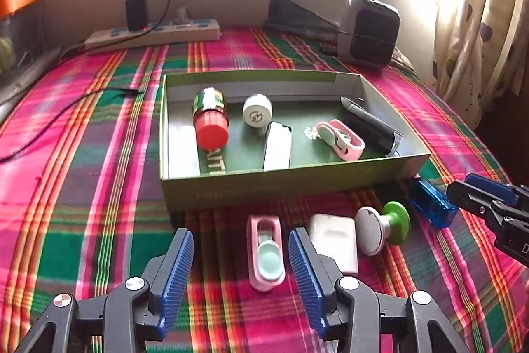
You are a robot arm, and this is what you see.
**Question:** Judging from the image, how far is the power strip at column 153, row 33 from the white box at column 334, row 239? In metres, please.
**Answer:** About 0.429 m apart.

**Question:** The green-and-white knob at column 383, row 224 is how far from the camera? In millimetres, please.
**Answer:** Depth: 141 mm.

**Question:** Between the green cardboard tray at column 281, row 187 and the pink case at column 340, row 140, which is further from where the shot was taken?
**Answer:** The pink case is deeper.

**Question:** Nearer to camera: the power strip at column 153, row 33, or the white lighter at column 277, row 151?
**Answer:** The nearer one is the white lighter.

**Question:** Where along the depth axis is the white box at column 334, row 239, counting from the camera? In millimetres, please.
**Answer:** About 147 mm from the camera.

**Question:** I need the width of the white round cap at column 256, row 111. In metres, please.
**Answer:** About 0.027 m, judging by the image.

